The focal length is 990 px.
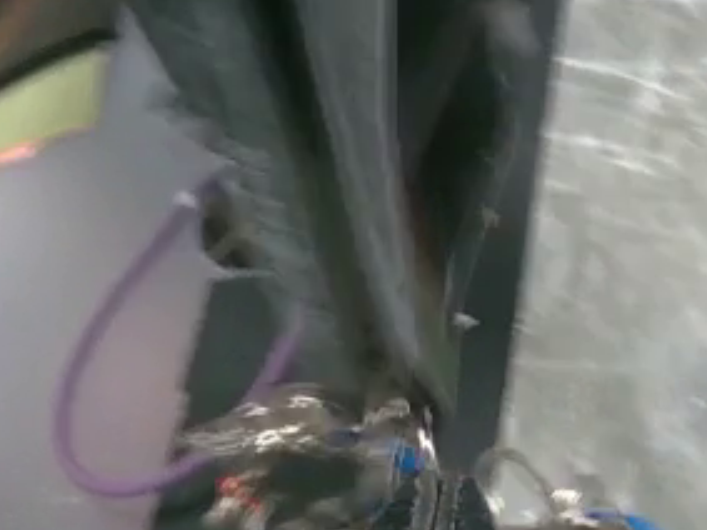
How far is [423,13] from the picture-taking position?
181 mm

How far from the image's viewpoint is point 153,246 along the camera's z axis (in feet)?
1.802

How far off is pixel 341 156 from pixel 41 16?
2.057 ft

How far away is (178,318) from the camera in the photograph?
514mm

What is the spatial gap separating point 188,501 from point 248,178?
0.321m

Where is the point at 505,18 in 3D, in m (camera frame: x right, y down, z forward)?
(0.030, -0.048, 0.197)

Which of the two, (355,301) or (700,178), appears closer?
(355,301)

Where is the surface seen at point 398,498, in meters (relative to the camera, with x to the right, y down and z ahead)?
(0.006, 0.031, 0.129)

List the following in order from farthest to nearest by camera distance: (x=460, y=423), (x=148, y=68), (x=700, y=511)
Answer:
(x=148, y=68) → (x=460, y=423) → (x=700, y=511)

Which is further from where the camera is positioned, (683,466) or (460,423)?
(460,423)

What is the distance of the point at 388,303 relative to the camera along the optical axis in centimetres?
14.7

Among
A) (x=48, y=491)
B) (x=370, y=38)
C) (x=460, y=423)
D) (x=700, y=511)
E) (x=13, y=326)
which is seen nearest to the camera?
(x=370, y=38)

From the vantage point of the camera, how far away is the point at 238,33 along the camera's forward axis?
15.1 cm

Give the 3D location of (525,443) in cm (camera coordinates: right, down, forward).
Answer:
(7.2, 7.4, 40.0)

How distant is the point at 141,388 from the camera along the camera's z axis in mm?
496

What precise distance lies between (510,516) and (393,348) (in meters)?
0.256

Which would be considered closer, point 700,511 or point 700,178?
point 700,511

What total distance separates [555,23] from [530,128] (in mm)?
77

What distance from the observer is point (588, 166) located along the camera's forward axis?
1.563 ft

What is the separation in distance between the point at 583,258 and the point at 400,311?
0.314 meters

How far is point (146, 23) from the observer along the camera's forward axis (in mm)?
154

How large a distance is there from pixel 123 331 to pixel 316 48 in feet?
1.303

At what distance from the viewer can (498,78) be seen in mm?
193
